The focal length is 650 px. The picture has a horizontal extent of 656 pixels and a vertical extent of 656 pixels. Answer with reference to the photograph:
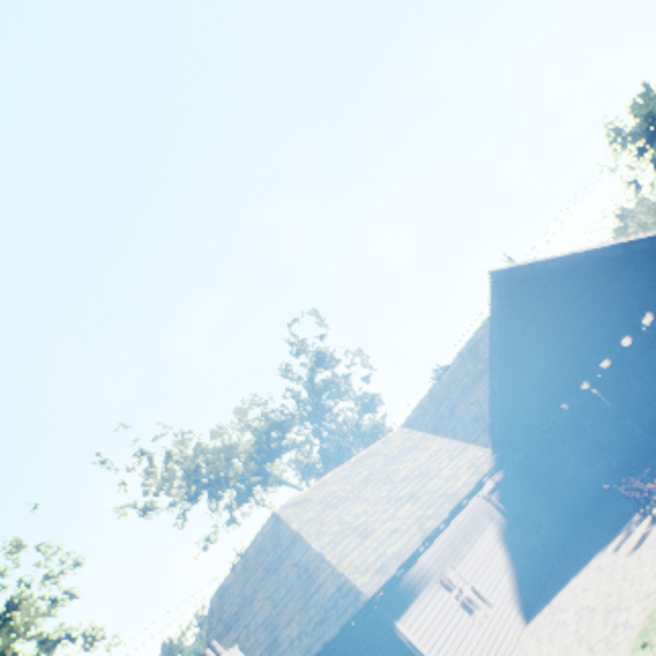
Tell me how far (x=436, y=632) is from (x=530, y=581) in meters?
4.60

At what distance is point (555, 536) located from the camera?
796 inches

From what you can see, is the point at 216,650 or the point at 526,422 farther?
the point at 526,422

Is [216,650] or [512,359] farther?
[512,359]

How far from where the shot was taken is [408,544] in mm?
16446

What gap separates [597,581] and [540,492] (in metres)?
8.32

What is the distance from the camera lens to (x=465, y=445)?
2461 cm

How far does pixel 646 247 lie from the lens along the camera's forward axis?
18.9 meters

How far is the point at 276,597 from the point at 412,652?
623 cm

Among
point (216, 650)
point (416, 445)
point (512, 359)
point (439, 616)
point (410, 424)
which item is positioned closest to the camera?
point (439, 616)

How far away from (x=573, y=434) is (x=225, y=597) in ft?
50.1

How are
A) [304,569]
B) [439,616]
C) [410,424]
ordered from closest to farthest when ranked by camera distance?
[439,616] → [304,569] → [410,424]

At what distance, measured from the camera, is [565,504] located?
2171cm

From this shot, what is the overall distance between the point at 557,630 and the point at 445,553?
3.97m

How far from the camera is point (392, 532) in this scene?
17.6 metres

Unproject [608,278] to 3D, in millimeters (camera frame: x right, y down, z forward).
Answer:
(8824, -1463, 19943)

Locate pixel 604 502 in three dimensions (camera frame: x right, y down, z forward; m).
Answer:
(9.21, 5.87, 20.49)

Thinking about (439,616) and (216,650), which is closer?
(439,616)

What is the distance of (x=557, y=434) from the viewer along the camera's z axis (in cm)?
2152

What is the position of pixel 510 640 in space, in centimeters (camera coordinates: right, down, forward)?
(463, 797, 1547)

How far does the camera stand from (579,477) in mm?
21308

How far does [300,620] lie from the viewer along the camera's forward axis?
55.2 feet

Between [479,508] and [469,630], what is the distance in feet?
15.8
